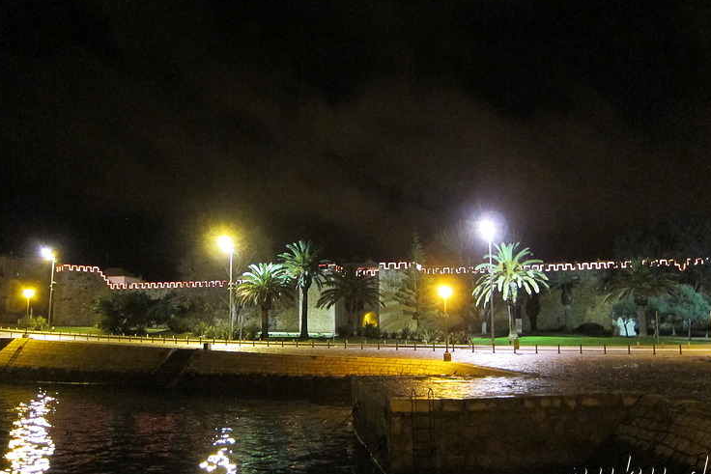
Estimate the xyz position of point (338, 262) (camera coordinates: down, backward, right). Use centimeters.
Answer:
(209, -5080, -141)

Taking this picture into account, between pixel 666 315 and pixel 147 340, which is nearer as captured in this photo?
pixel 147 340

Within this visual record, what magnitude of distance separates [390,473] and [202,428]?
818 cm

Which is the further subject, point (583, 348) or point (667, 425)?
point (583, 348)

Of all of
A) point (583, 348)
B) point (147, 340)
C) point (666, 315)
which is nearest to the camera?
point (583, 348)

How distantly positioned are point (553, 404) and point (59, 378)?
2601 centimetres

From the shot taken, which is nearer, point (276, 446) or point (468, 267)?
point (276, 446)

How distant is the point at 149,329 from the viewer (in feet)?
163

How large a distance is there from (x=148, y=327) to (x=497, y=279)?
28216 mm

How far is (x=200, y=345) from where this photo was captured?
33.5 metres

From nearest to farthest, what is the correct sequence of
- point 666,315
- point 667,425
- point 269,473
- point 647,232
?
point 667,425 < point 269,473 < point 666,315 < point 647,232

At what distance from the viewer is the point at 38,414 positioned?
1933 cm

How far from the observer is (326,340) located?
39556mm

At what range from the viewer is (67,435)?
15.8 metres

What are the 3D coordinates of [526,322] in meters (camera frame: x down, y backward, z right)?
(7.42, -52.90, 14.78)

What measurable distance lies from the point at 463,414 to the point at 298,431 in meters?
7.13

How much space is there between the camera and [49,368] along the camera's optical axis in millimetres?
30007

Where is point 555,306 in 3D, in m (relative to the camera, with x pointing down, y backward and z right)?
(5.88, -51.77, 16.90)

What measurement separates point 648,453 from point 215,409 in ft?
47.6

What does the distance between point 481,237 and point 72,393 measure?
35.9 m

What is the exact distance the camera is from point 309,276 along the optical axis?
4313 centimetres

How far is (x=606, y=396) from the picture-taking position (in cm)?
1108

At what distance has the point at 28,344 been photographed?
107 feet
